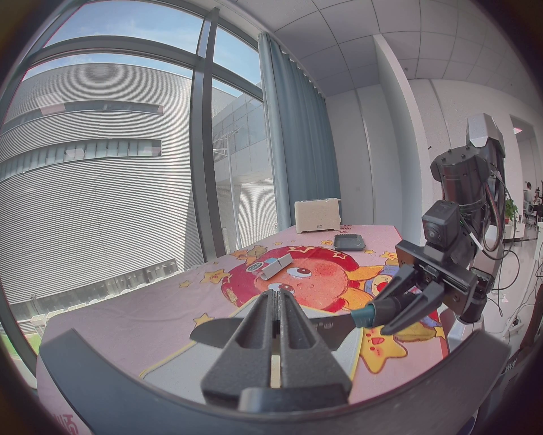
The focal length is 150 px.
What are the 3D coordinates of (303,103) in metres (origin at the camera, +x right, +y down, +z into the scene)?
(0.426, -1.486, 1.642)

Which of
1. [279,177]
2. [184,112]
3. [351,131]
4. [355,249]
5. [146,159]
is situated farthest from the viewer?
[351,131]

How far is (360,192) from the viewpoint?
268.8 cm

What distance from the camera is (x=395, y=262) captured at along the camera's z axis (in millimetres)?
316

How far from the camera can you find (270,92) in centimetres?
111.6

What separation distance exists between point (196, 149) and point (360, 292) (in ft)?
3.257

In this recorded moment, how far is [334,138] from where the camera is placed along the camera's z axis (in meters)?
2.745

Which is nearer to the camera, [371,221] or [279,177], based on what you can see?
[279,177]

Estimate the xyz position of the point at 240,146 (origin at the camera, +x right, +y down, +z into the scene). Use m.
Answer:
(-0.243, -0.559, 1.110)

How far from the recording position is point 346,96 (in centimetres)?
233.7

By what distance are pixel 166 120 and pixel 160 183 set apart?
1.235 feet

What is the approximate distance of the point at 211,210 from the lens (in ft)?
2.570

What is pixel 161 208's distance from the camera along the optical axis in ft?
2.259

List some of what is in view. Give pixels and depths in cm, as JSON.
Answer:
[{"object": "dark plate", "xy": [348, 241], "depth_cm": 50.4}]

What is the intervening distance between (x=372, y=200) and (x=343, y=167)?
891 millimetres

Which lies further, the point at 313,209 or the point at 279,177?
the point at 279,177

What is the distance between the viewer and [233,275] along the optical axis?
37.3cm

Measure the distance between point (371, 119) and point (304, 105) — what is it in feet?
5.347
